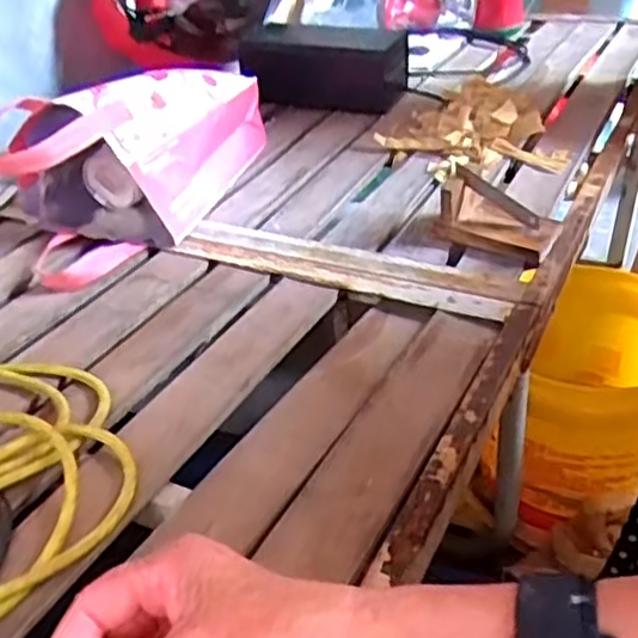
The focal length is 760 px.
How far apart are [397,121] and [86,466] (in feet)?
2.033

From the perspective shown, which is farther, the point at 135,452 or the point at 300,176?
the point at 300,176

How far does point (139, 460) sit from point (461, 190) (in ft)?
1.297

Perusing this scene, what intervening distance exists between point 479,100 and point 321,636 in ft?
2.542

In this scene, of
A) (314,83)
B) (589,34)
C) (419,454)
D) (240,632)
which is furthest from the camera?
(589,34)

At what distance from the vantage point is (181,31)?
1154 millimetres

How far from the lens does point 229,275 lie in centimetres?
73.4

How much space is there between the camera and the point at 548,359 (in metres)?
1.011

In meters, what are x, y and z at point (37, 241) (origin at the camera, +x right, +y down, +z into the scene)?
(-0.294, -0.080, 0.813)

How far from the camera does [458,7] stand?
4.301 feet

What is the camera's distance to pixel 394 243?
0.746 meters

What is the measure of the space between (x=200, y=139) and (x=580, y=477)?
1.791ft

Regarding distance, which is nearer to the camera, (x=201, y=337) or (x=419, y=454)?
(x=419, y=454)

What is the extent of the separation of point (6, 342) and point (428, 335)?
0.358 metres

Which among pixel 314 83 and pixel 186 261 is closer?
pixel 186 261

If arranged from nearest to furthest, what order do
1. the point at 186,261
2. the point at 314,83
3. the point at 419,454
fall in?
1. the point at 419,454
2. the point at 186,261
3. the point at 314,83

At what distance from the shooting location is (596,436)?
0.740m

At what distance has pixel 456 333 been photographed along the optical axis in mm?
636

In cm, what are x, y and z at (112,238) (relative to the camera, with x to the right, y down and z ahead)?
(-21.5, -8.4, 80.8)

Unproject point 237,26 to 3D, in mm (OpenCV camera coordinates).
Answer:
(-115, -412, 1088)

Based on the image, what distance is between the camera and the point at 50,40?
3.852 feet

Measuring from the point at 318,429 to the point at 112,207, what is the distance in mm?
440

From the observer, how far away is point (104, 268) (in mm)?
741
